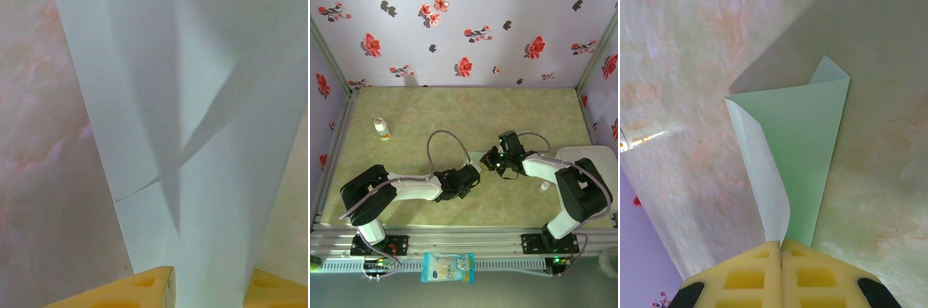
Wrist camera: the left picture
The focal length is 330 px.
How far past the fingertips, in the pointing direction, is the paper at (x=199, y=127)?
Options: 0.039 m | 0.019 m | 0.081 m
0.039 m
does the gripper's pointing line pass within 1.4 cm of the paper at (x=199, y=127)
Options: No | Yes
No
